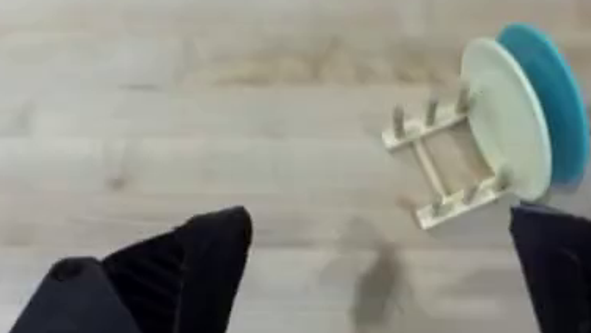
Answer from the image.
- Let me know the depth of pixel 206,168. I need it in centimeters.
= 48.0
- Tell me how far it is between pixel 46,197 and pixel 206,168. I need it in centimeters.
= 13.5
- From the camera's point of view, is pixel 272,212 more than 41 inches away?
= no
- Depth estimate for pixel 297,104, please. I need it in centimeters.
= 47.8
